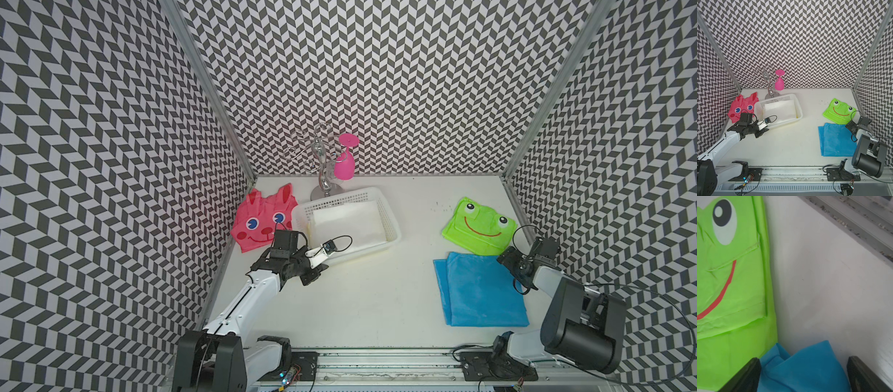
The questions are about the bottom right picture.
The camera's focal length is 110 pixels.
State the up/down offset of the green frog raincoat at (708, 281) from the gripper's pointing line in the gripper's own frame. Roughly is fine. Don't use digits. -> Four centimetres up
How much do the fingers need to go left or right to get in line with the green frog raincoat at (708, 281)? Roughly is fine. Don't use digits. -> Eleven centimetres left
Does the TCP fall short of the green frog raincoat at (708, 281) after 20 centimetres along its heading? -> No
